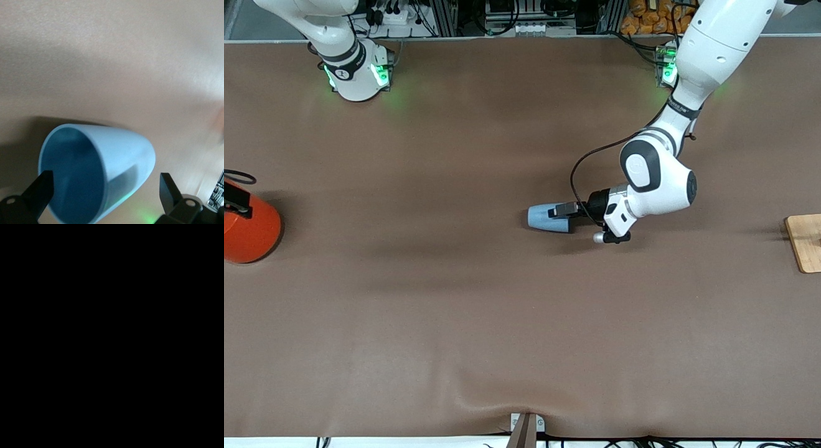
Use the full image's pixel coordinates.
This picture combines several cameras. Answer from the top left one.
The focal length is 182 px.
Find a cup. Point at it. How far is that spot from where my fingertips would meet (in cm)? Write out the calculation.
Where the fingertips would meet: at (106, 182), depth: about 16.4 cm
Cup: at (123, 149), depth: about 15.1 cm
Ahead = object depth - fingertip depth = 15.1 - 16.4 = -1.3 cm
Right of the fingertips: about 1.5 cm
Down from the fingertips: about -3.3 cm
Distance = sqrt(ahead^2 + right^2 + down^2) = sqrt((-1.3)^2 + 1.5^2 + (-3.3)^2) = 3.9 cm
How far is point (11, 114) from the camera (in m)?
0.126
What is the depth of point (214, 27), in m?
0.312
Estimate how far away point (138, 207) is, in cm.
36.3
